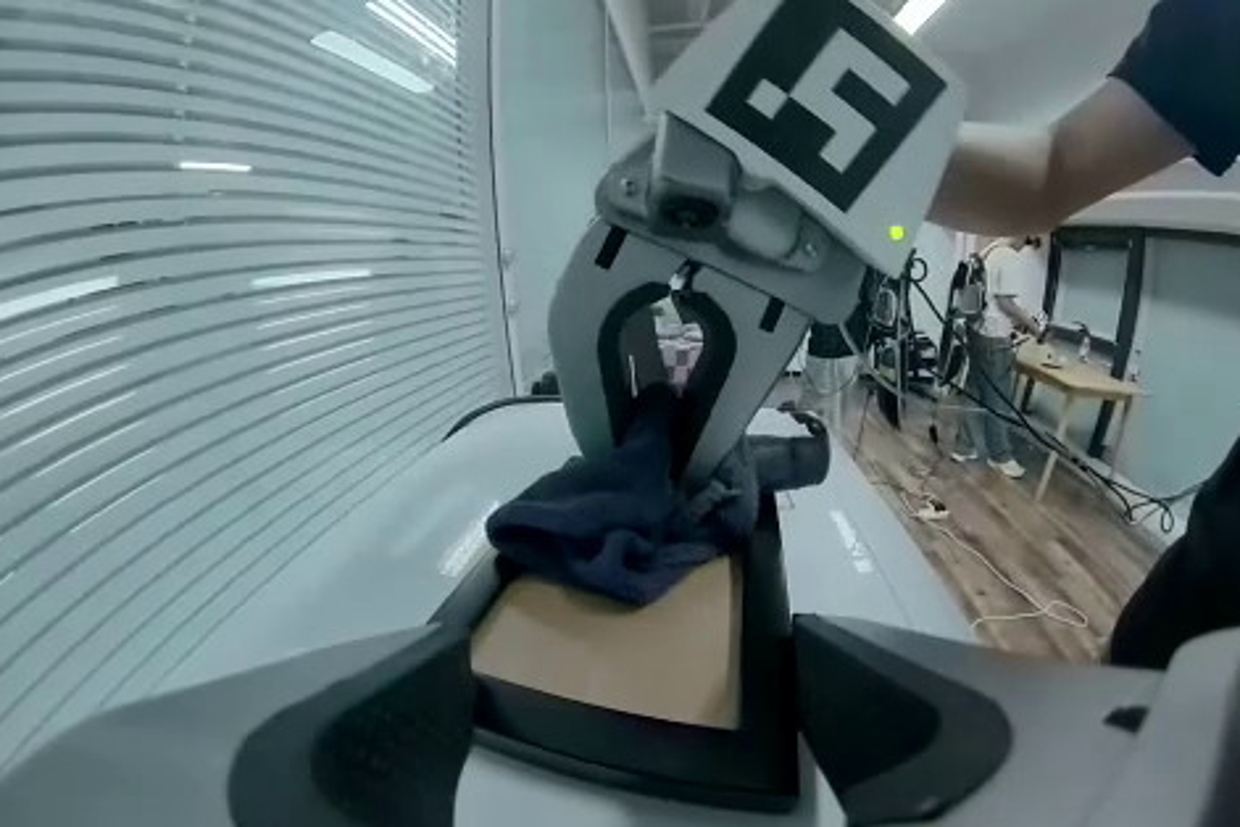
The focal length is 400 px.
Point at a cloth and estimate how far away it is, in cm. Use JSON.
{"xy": [612, 525], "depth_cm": 13.1}
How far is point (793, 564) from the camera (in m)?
0.159
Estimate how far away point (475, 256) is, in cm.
67.8
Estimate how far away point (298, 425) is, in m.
0.349
